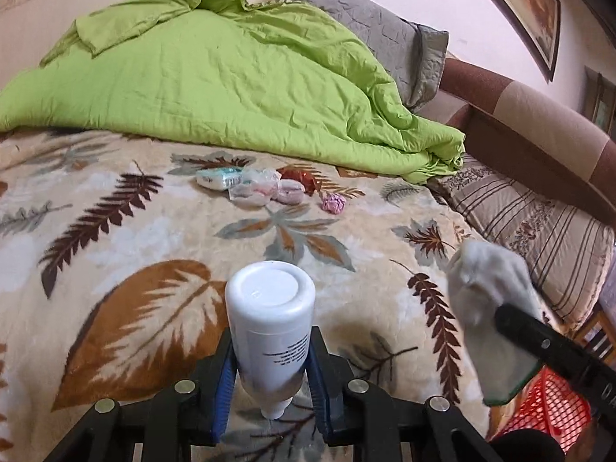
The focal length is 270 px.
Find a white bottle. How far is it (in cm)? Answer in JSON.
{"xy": [269, 298], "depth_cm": 8.2}
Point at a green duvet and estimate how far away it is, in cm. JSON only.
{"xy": [203, 65], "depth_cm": 44.9}
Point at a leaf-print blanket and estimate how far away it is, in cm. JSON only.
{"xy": [78, 260], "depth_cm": 19.2}
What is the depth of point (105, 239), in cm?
22.4
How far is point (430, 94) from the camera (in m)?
0.745
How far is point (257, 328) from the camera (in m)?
0.080
